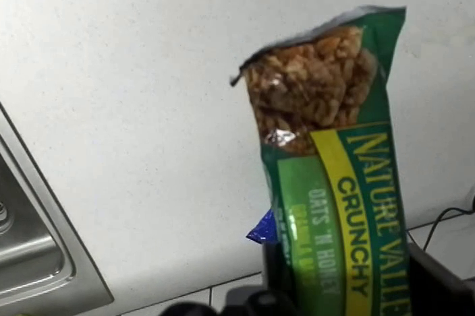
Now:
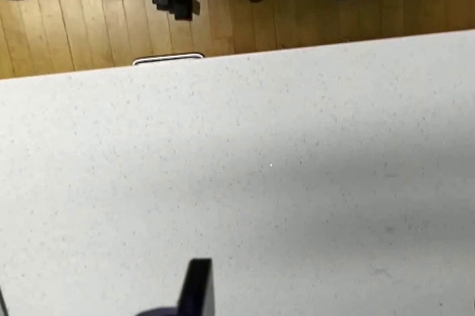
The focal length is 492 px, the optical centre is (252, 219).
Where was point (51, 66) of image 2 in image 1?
hidden
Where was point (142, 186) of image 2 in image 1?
[122, 49]
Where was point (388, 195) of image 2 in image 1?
[315, 8]
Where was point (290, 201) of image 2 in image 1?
[240, 33]
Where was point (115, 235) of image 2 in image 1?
[111, 96]
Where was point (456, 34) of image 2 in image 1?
out of view
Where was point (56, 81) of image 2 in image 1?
out of view
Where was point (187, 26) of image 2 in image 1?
out of view
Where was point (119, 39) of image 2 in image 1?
out of view
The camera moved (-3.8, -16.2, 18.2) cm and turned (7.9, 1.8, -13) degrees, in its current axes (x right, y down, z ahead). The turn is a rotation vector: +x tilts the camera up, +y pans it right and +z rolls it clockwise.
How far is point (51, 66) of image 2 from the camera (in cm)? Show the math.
Same point in image 1: hidden, so can't triangulate
Depth by eye ~ 138.6 cm
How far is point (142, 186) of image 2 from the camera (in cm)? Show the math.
Same point in image 1: (122, 49)
Lens distortion: small
Corrected for the turn = (122, 49) rotated by (-7.9, -1.8, 13) degrees = (144, 95)
Disparity in y = 95 - 186 = -91 px
Pixels from centre = 95 - 219 = -124 px
Depth = (focal length * move down - pixels from centre * move ahead) / disparity = (492 * (-16.2) - (-124) * 18.2) / (-91) = (-7970.4 - (-2256.8)) / (-91) = -5713.6 / (-91) = 62.8 cm
